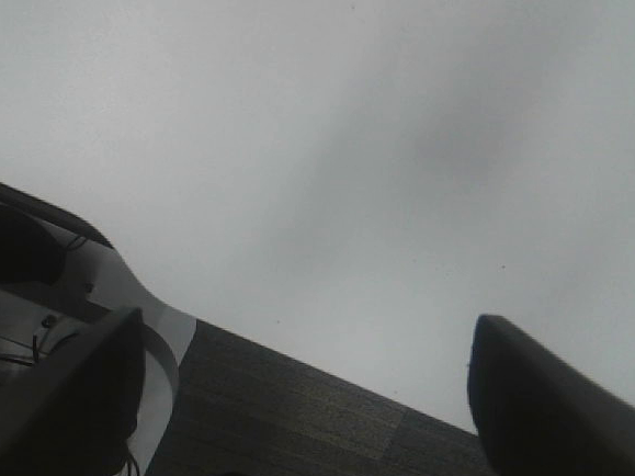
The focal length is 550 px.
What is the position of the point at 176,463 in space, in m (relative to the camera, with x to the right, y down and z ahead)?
(-0.310, 0.491, 1.236)

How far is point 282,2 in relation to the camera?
235 millimetres

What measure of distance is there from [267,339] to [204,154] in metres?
0.095

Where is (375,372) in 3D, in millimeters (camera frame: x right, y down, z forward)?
(29, 67, 280)

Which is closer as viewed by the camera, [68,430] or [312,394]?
[68,430]

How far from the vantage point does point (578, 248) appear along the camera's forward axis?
27.6 cm

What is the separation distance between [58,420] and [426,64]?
0.215 metres

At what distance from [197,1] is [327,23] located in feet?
0.187

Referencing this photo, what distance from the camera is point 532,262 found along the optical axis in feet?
0.901

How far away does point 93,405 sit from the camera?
9.3 centimetres

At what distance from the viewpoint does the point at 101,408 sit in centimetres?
9.6

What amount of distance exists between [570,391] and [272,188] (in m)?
0.181

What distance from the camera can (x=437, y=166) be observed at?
25.8cm

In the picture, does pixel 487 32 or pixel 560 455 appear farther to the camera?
pixel 487 32

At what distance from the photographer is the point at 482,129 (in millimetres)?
256

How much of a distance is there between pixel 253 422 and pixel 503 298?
102.7cm

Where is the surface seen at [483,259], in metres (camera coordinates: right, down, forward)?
(0.081, 0.010, 0.272)

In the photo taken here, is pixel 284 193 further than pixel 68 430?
Yes

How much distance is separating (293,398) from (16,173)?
1033 mm

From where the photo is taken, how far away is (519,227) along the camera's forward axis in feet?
0.885

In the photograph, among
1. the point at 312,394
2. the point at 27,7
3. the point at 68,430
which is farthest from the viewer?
the point at 312,394

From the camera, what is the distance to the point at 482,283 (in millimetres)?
275

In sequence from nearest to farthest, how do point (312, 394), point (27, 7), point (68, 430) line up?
point (68, 430) < point (27, 7) < point (312, 394)
